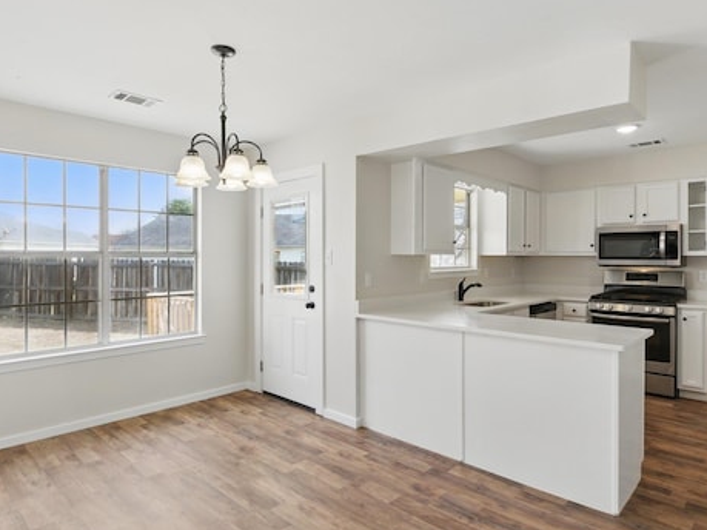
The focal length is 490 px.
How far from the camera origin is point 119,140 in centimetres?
402

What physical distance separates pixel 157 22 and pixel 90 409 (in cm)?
300

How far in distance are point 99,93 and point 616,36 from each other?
3168mm

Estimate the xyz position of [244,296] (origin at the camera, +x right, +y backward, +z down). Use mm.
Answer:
(-1105, -4911, 319)

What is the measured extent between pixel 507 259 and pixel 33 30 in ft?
16.6

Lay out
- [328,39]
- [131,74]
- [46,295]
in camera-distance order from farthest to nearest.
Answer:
1. [46,295]
2. [131,74]
3. [328,39]

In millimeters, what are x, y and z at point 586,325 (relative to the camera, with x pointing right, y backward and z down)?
(1475, -3079, 386)

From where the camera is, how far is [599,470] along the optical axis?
261 centimetres

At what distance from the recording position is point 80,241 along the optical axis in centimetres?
390

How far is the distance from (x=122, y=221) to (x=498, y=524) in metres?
3.59

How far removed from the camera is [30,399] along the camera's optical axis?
3575 millimetres

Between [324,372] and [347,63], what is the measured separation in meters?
2.46

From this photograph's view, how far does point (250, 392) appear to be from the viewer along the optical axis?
190 inches

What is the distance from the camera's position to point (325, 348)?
411 cm

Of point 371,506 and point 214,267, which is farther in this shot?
point 214,267

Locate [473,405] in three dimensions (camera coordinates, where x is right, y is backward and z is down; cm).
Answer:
(78, -315, 91)

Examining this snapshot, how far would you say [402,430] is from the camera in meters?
3.58

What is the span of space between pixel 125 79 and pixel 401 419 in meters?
2.98

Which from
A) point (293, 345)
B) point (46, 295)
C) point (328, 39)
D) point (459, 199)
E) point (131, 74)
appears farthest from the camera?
point (459, 199)

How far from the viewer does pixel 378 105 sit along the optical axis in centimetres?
352

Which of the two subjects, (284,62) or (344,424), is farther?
(344,424)

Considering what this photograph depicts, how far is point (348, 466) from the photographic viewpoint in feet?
10.4

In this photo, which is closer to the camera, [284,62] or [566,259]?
[284,62]
